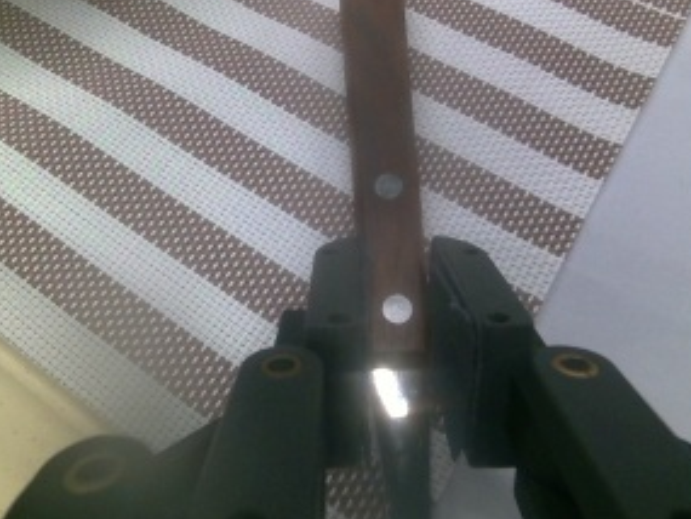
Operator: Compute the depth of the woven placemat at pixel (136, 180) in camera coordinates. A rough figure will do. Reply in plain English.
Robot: Its depth is about 12 centimeters.
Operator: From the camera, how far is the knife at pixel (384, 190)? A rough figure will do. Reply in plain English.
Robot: Its depth is about 9 centimeters.
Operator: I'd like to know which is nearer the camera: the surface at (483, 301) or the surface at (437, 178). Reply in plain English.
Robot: The surface at (483, 301) is in front.
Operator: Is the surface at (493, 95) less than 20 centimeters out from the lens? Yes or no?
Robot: yes
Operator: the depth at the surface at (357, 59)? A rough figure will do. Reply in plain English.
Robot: It's 10 centimeters away.
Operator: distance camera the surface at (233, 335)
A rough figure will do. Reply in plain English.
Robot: Close to 11 centimeters.
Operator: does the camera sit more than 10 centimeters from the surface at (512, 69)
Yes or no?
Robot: yes
